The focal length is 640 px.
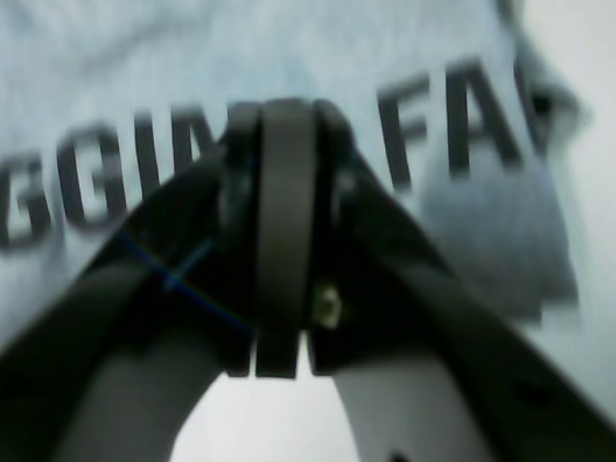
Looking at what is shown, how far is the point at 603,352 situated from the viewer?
0.221 m

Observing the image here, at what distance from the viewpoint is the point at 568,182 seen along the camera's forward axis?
0.238 meters

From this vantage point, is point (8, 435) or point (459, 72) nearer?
point (8, 435)

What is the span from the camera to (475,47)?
0.244 meters

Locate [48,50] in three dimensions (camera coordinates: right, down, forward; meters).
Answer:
(-0.109, -0.075, 0.256)

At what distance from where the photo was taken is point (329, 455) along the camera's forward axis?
0.704 feet

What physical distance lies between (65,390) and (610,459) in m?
0.051

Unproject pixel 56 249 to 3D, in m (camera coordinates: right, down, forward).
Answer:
(-0.094, 0.006, 0.235)

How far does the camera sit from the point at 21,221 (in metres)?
0.238

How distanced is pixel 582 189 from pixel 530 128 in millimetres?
30

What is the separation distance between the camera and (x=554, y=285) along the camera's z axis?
22.6cm

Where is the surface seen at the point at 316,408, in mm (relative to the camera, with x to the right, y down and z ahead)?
(3, 59, 219)

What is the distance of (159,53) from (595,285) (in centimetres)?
18.8

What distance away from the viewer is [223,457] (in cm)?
21.6

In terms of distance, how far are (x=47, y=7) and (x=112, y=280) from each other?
22.5 centimetres

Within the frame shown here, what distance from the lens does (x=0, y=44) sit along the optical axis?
0.257 meters

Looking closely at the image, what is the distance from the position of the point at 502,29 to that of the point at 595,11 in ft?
0.146

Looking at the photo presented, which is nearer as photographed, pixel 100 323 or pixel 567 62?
pixel 100 323

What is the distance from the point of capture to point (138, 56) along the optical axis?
0.254 m
